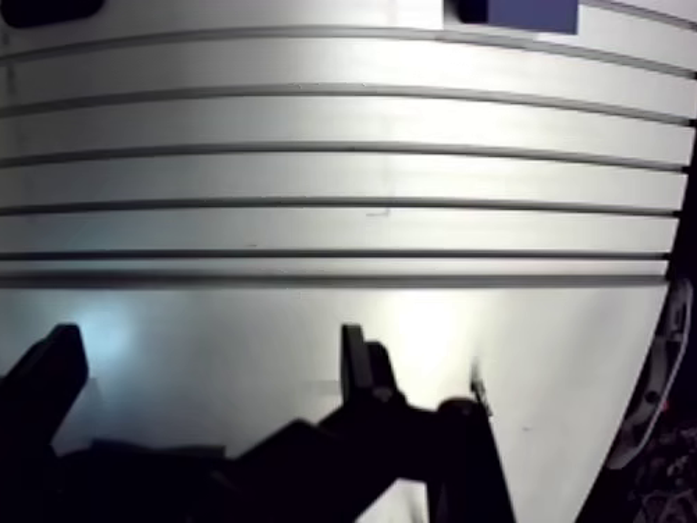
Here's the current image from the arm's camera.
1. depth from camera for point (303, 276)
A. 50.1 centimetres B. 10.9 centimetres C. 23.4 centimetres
A. 50.1 centimetres
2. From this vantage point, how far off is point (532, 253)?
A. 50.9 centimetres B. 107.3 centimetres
A. 50.9 centimetres
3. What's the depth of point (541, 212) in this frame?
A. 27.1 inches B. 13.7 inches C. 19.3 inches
C. 19.3 inches
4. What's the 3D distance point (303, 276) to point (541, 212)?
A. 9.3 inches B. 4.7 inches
A. 9.3 inches
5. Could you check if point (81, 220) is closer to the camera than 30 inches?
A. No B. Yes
B. Yes
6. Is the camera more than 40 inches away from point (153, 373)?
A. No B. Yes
A. No
